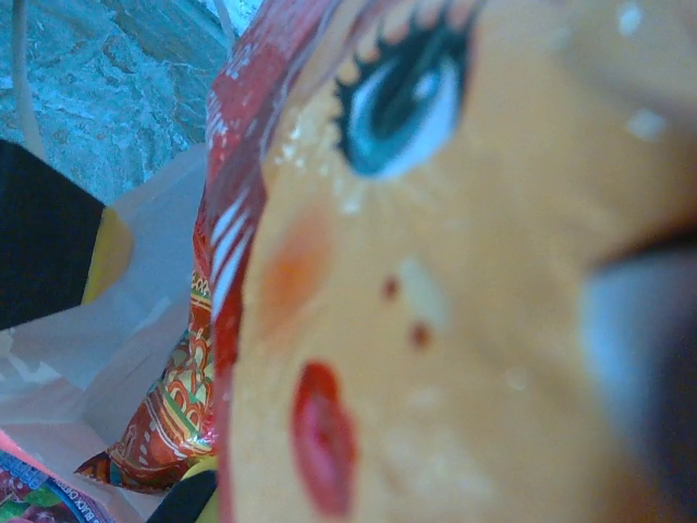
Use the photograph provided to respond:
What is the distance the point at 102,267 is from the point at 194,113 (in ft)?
1.25

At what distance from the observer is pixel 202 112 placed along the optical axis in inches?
19.03

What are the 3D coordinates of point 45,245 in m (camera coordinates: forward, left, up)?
(0.132, 0.095, 0.005)

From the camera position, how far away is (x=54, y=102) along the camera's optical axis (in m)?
0.43

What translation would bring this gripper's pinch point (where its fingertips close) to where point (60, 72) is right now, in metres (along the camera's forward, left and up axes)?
(0.346, 0.304, 0.233)

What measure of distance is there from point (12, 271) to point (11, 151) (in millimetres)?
35

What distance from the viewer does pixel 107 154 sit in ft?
1.40

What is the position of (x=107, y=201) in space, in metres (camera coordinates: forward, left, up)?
(0.412, 0.237, 0.060)

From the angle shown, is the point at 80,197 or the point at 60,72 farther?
the point at 60,72

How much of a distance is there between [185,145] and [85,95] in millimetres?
111

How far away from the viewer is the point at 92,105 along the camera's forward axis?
0.44m

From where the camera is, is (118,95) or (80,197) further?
(118,95)

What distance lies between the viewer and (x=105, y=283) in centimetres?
15.3

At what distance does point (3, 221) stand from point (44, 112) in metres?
0.39

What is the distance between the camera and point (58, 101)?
1.406 ft

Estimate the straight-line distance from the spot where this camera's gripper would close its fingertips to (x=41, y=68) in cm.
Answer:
52.3

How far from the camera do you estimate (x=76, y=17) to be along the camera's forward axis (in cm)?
46.8

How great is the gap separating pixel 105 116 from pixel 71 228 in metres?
0.37

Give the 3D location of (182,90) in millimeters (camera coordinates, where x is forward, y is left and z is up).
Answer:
(484, 192, 196)

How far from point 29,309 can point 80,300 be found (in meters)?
0.02

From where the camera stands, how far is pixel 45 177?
0.13 meters

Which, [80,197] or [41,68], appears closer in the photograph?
[80,197]

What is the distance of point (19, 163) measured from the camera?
0.12 m
